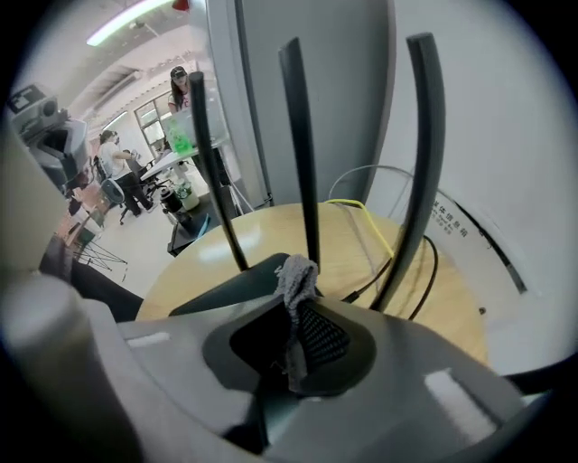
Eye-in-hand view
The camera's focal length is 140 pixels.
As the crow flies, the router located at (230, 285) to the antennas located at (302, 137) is 0.152 m.
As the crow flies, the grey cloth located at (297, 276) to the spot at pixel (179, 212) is 0.776 m.
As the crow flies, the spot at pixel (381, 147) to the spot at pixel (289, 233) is 0.524 m.
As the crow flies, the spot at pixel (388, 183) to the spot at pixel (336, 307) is 0.330 m.
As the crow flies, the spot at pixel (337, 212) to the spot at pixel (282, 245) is 0.131 m.
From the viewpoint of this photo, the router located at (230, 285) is 0.137 m away.
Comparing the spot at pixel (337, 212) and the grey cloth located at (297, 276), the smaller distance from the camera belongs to the grey cloth located at (297, 276).
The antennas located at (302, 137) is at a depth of 0.069 m.
